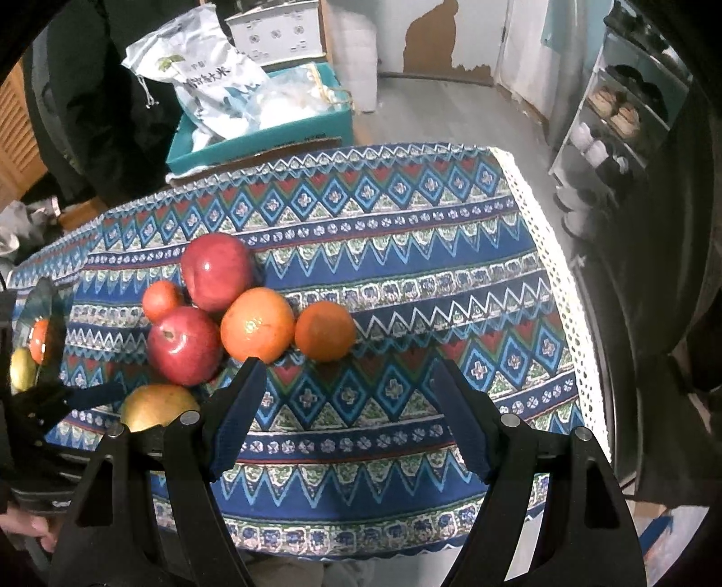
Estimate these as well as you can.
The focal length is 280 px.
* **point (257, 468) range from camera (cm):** 17.9
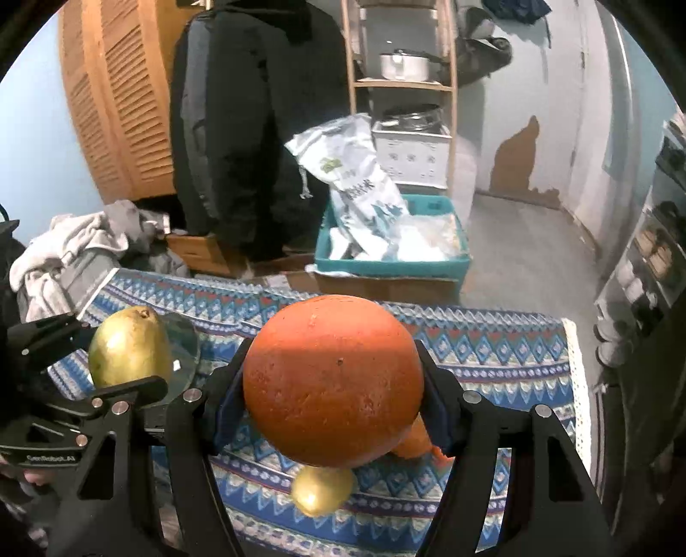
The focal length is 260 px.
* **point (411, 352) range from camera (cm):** 8.3
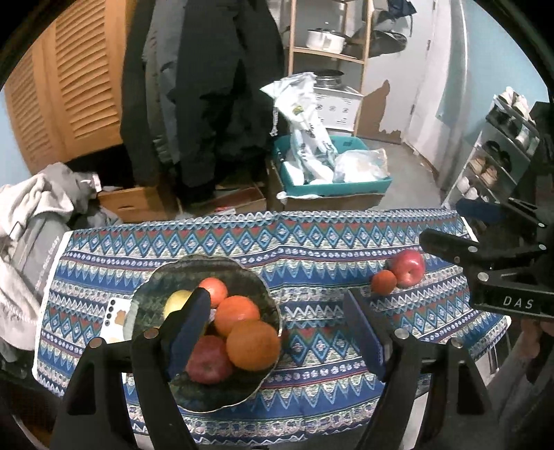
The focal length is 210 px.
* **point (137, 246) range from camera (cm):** 37.2
